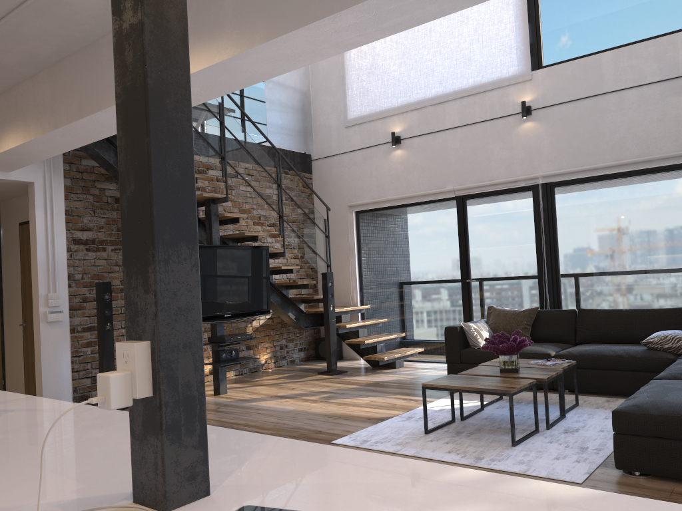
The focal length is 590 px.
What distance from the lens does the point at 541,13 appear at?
655 cm

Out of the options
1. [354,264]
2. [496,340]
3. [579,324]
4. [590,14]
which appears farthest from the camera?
[354,264]

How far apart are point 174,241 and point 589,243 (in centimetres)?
599

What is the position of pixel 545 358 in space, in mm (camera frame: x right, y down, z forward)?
(1821, 843, 5268)

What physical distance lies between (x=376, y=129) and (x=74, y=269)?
417 cm

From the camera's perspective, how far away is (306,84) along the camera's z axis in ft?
27.8

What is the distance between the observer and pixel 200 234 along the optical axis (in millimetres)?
6336

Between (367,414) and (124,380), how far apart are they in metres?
3.94

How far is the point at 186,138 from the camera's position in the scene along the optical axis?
110 centimetres

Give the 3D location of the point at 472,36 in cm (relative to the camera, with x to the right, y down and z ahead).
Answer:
(155, -269, 698)

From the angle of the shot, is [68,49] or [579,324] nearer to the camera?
[68,49]

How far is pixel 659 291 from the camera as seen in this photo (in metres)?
5.88

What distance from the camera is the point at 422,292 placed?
753 cm

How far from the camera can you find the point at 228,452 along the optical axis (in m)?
1.36

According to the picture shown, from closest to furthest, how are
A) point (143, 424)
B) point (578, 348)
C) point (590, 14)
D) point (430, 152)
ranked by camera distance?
1. point (143, 424)
2. point (578, 348)
3. point (590, 14)
4. point (430, 152)

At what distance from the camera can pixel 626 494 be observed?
2.82 metres

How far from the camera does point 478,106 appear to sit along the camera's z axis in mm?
6955

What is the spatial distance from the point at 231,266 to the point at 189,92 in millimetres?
4977

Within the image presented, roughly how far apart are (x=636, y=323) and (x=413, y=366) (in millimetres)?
2660

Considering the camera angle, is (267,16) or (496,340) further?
(496,340)

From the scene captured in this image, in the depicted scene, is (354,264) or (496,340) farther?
(354,264)

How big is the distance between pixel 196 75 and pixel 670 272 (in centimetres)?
494

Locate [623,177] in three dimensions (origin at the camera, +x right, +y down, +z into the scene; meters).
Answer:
(2.90, -0.89, 6.05)
